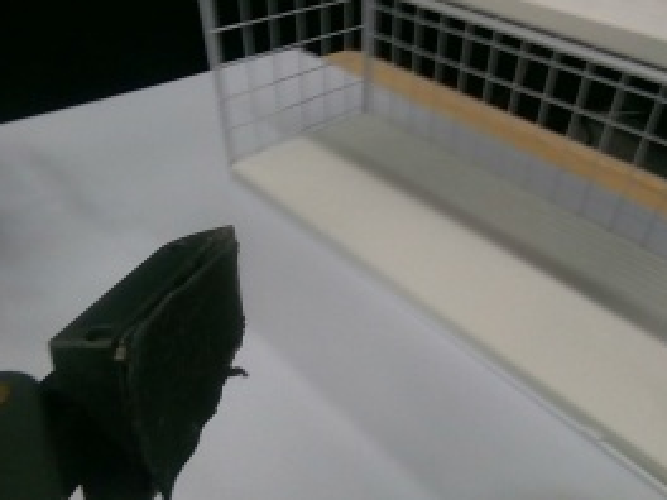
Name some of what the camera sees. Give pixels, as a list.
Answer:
- white wire basket rack [577,122]

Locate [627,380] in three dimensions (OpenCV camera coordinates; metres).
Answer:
(0.161, 0.071, 0.283)

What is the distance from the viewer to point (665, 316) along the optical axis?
1.036 ft

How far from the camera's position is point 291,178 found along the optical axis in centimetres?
44.8

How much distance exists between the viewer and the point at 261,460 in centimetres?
27.8

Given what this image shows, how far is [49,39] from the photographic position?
25.92 inches

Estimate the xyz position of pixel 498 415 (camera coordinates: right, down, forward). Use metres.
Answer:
(0.089, 0.089, 0.288)

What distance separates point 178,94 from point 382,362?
412 millimetres

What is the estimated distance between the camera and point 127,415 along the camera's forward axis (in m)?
0.068

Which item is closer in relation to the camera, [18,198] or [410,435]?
[410,435]

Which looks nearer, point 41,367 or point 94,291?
point 41,367

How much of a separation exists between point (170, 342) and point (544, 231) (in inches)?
14.01

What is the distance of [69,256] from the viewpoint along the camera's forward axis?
403 millimetres

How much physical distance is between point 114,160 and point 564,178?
15.47 inches

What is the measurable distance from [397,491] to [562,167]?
341 mm

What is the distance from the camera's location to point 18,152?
512 mm

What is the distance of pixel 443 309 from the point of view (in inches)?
13.05

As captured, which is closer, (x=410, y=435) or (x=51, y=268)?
(x=410, y=435)
